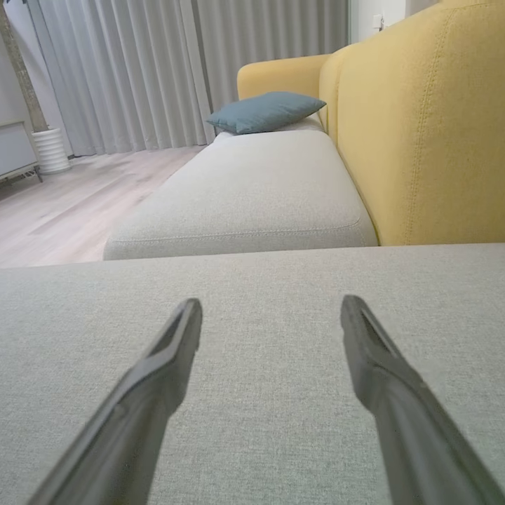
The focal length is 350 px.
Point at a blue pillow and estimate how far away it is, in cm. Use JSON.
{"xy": [264, 113], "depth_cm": 162.9}
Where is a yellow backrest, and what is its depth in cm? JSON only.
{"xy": [482, 90], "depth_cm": 45.5}
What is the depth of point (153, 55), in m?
3.338
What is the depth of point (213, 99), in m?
3.522
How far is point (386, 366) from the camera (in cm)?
8.2
